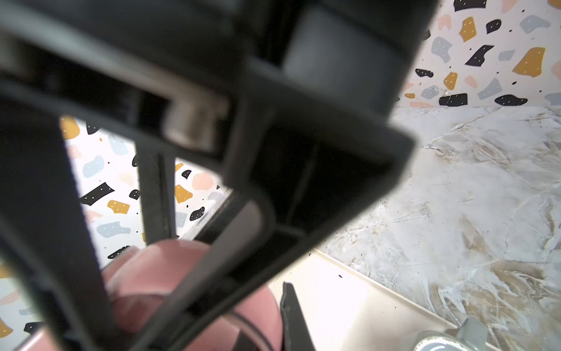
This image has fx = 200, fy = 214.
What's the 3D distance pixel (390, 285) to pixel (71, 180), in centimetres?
34 centimetres
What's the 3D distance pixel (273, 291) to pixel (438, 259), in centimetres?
31 centimetres
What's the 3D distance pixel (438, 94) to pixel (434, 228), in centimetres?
40 centimetres
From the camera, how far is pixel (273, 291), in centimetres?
9 centimetres
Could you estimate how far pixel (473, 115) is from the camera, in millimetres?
424 millimetres
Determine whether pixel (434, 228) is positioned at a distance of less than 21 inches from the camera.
yes
